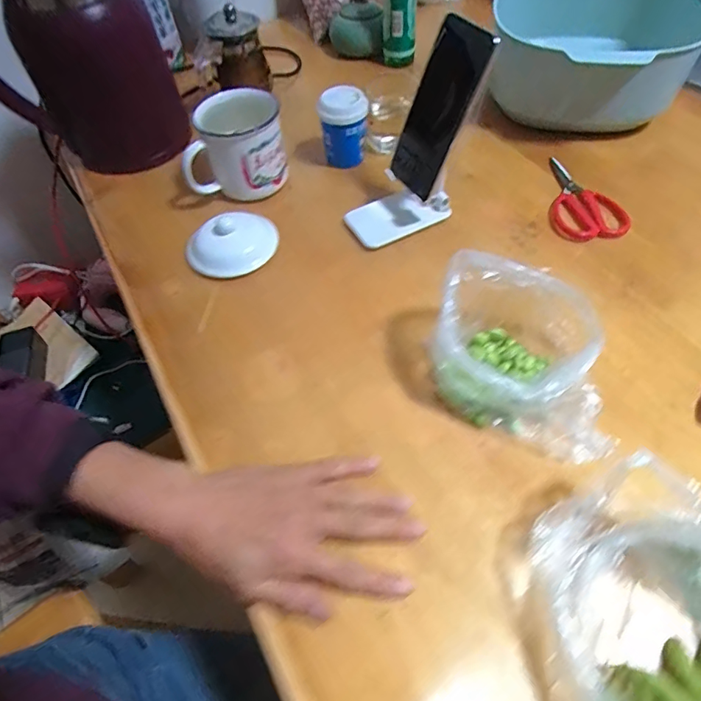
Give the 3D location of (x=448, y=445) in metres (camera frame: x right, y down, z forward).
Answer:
(0.079, 0.077, 0.376)

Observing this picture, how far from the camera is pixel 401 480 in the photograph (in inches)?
14.12

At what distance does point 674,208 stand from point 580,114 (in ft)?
0.538

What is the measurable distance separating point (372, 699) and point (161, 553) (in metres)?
0.996

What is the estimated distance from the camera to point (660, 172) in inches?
22.18

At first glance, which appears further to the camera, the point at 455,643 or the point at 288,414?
the point at 288,414

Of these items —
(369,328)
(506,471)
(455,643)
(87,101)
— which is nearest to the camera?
(455,643)

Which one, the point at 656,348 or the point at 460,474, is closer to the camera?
the point at 460,474

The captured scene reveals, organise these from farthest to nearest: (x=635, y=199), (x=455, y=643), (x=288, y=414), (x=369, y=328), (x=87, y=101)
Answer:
1. (x=87, y=101)
2. (x=635, y=199)
3. (x=369, y=328)
4. (x=288, y=414)
5. (x=455, y=643)

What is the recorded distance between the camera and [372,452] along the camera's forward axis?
1.229ft

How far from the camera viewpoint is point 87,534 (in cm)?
36.4

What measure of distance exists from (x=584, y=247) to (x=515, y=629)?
381 mm

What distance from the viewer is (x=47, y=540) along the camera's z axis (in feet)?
2.238

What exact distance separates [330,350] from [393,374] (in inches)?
2.56

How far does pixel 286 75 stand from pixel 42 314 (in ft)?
2.048

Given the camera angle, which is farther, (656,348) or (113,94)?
(113,94)

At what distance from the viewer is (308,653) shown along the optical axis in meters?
0.301

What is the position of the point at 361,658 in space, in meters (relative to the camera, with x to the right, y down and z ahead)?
(0.007, 0.197, 0.298)

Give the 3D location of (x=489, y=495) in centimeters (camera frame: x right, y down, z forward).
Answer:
(10.4, 10.9, 35.0)

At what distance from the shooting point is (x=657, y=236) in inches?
19.77

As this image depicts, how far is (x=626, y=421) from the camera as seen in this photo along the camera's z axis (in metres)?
0.378

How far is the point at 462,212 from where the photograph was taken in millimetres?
533

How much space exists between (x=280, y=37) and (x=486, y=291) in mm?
717
